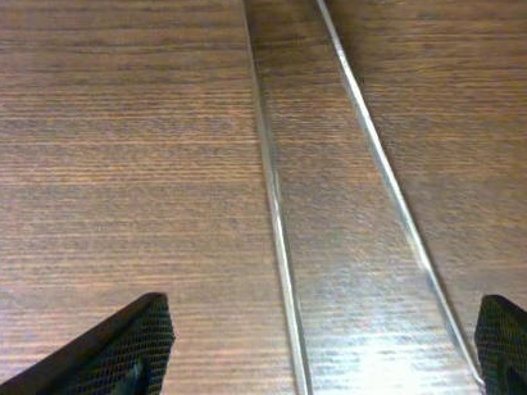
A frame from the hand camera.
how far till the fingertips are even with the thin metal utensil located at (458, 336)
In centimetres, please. 5.5 centimetres
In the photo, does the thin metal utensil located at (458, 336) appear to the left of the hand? No
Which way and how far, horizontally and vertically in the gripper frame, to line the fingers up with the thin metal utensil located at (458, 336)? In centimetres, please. Right by 5.7 centimetres, down by 6.6 centimetres
